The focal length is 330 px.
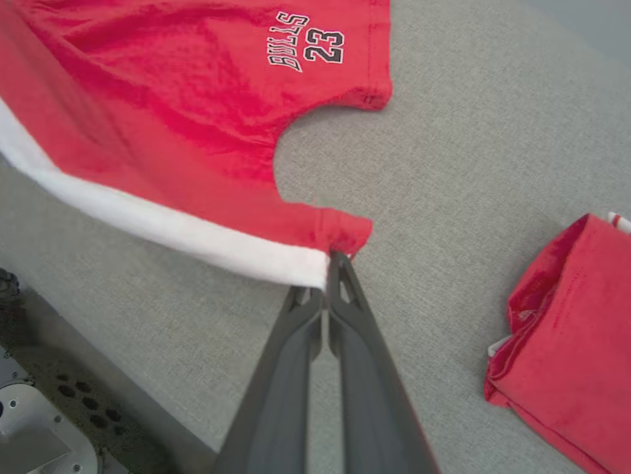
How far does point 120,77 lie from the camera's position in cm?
24.1

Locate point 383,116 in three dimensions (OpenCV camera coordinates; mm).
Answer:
(54, -96, 261)

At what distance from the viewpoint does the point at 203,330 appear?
0.229 metres

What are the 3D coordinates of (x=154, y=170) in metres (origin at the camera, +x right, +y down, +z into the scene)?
(-0.110, -0.045, 0.222)

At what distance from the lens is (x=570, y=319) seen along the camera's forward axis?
19.7 centimetres

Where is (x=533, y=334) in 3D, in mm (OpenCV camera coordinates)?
(130, 58, 194)

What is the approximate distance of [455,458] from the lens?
0.701ft

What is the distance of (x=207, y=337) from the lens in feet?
0.750

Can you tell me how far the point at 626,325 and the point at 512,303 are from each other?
6.5 cm

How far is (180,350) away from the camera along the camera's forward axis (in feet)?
0.755

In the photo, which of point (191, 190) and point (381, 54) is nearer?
point (191, 190)

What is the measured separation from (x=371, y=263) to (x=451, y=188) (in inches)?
3.39

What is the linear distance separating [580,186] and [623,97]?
0.411ft

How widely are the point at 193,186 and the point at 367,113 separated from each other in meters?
0.145

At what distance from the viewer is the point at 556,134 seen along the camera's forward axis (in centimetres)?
27.1

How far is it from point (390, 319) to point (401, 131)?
14.5 cm

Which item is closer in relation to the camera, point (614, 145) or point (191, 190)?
point (191, 190)

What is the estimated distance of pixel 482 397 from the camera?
0.220 meters

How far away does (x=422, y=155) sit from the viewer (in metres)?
0.255

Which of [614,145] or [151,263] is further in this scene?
[614,145]

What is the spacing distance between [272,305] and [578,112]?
31.0 cm
